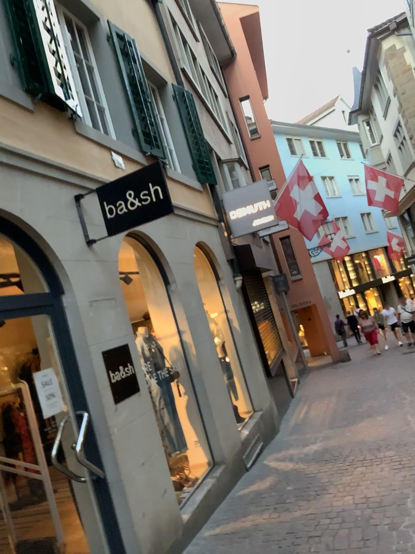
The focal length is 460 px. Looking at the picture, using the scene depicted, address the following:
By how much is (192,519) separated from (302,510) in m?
0.96

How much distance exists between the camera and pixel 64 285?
3.31m

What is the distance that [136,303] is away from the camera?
4496 millimetres

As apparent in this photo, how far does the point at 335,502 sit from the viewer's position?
382cm

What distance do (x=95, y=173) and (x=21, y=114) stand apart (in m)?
0.93

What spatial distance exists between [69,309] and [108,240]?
0.87 m

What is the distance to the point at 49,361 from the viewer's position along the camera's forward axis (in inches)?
132

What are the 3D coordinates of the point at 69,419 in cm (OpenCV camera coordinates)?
(-97, 105, 326)

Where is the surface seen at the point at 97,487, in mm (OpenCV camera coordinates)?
(-767, 1516, 3250)

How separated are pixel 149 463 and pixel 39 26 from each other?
3605 millimetres

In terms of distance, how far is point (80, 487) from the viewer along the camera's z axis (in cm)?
335

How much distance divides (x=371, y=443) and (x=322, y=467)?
0.70m

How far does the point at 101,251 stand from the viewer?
12.6 feet

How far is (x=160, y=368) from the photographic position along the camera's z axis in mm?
4840

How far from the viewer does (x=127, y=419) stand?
11.5ft

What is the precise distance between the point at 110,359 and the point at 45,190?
1338 millimetres

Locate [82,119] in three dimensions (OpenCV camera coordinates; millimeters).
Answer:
(-1145, -1398, 4258)

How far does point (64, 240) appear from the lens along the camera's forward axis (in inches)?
134
